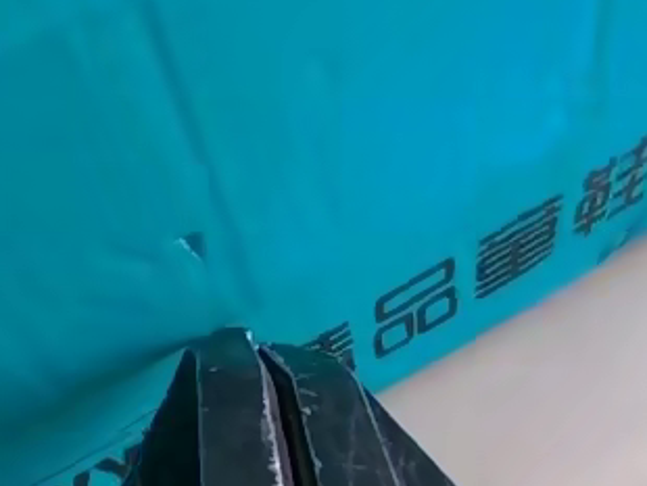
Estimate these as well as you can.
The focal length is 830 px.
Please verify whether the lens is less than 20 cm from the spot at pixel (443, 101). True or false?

true

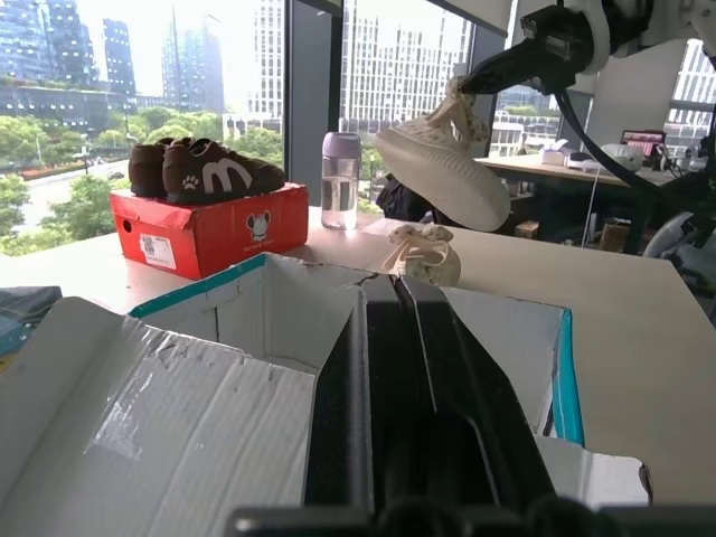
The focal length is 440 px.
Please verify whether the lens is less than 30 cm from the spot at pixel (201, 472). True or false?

true

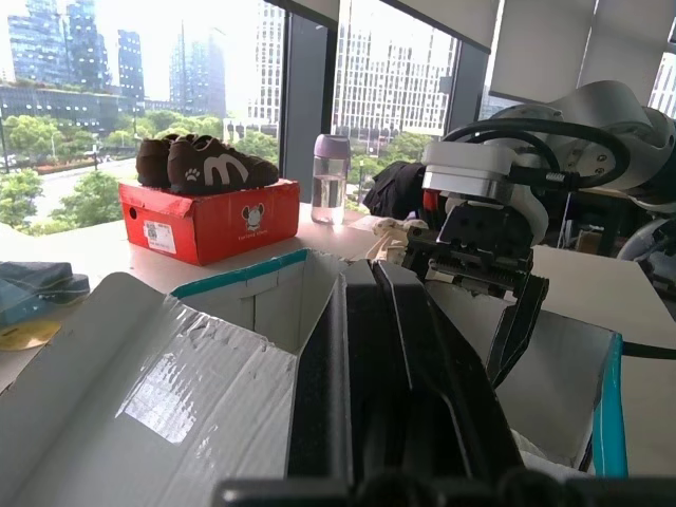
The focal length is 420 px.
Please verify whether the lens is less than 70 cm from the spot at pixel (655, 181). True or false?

true

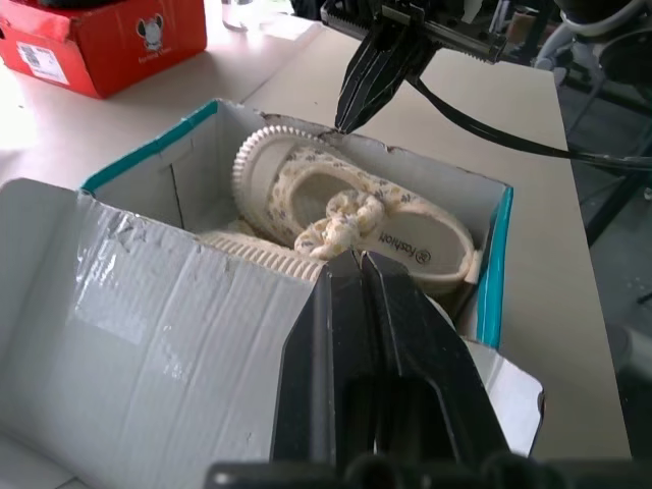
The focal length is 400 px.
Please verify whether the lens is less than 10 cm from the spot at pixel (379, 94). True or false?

false

